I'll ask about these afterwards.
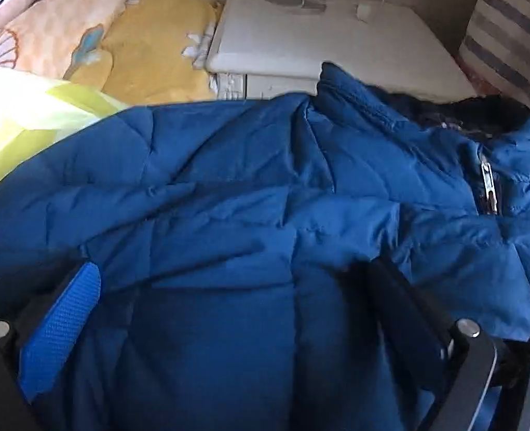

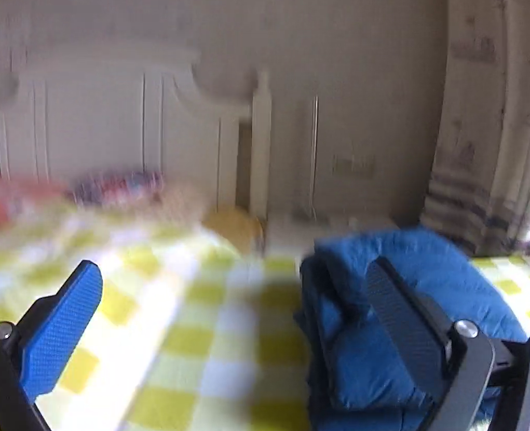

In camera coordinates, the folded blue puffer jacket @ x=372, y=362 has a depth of two hundred forty millimetres.
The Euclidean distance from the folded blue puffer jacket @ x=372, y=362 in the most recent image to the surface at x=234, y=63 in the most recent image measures one thousand one hundred ninety-three millimetres.
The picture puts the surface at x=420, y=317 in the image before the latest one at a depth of eighty millimetres.
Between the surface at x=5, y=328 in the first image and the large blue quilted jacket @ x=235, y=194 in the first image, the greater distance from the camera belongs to the large blue quilted jacket @ x=235, y=194 in the first image.
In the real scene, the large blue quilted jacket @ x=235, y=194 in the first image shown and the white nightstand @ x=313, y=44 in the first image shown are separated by five hundred fifteen millimetres, point to point.
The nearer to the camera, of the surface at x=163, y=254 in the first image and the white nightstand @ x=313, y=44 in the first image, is the surface at x=163, y=254 in the first image.
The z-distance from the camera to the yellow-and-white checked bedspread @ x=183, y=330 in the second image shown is four hundred seven millimetres.
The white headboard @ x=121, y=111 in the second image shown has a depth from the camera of one thousand two hundred seven millimetres.
